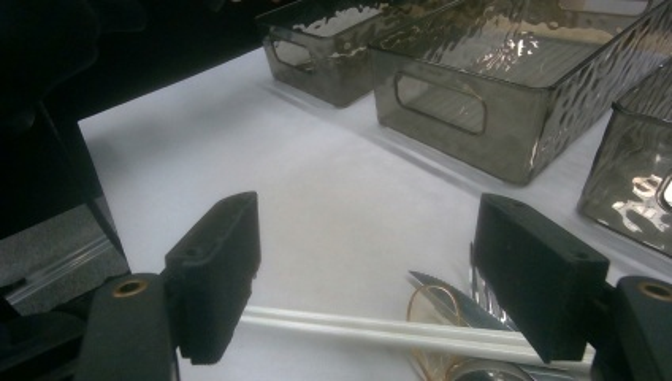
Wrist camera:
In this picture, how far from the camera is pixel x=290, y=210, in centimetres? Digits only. 26.8
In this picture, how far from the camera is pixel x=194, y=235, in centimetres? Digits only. 7.6
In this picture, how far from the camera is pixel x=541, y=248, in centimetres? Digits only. 7.4
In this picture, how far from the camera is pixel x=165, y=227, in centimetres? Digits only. 28.0
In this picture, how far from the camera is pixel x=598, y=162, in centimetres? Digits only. 19.1
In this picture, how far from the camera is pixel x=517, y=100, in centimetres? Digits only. 20.6
